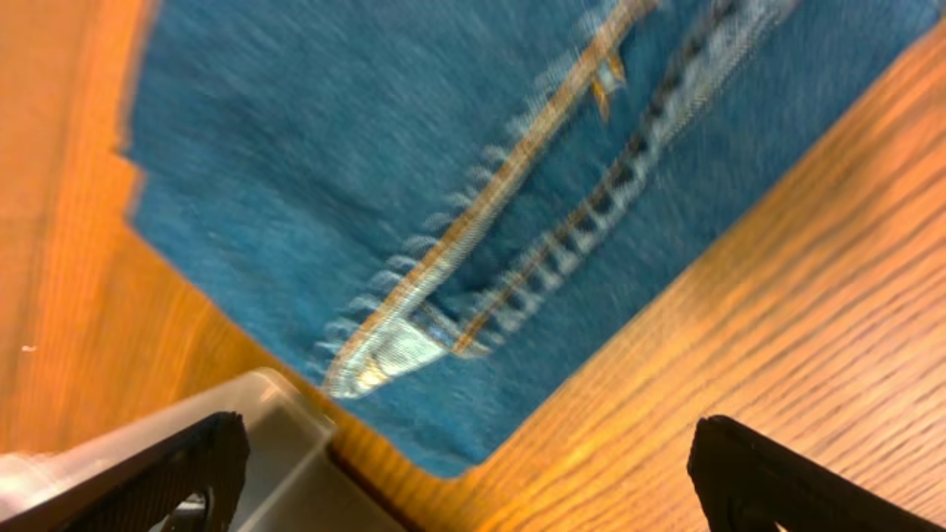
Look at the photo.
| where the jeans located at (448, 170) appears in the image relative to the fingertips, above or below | above |
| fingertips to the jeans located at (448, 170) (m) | 0.111 |
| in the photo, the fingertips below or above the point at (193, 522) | above |
